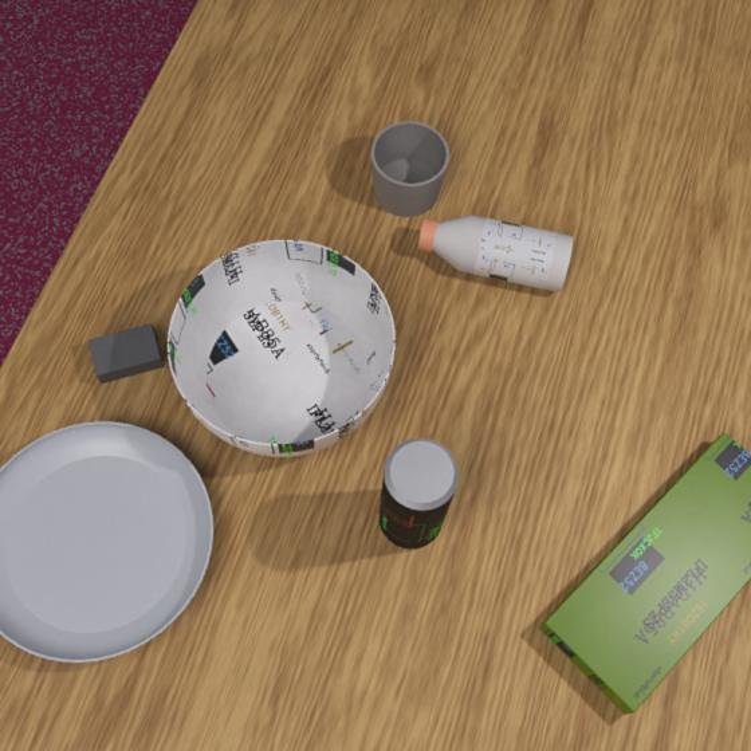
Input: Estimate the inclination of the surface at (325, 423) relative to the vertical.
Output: ~90 degrees
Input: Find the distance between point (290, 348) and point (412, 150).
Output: ~9.1 inches
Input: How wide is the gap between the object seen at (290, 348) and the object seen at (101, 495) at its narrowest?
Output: ~1.2 inches
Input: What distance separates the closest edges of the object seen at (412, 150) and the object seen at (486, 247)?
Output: ~0.7 inches
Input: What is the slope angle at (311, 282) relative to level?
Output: ~67 degrees
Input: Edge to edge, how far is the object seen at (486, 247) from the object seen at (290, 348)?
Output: ~3.1 inches
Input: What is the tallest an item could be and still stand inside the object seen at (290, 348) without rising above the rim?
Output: ~2.8 inches
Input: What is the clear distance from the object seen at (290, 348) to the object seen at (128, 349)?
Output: ~1.1 inches
